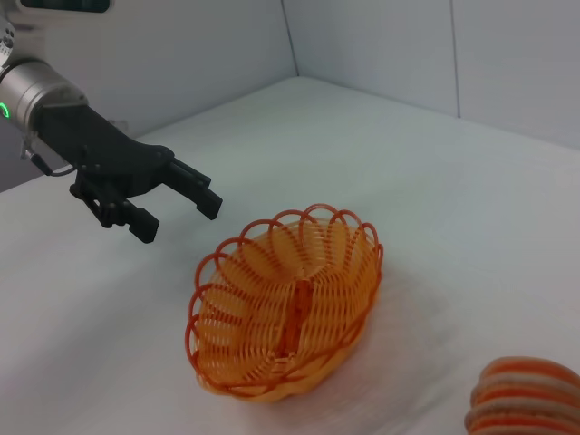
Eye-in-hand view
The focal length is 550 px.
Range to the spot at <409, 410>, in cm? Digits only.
31.3
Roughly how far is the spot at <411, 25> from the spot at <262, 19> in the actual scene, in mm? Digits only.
339
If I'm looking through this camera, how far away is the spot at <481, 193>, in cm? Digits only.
49.3
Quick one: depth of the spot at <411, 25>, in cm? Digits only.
65.1
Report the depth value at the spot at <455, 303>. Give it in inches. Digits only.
14.9
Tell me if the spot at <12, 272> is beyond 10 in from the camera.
yep
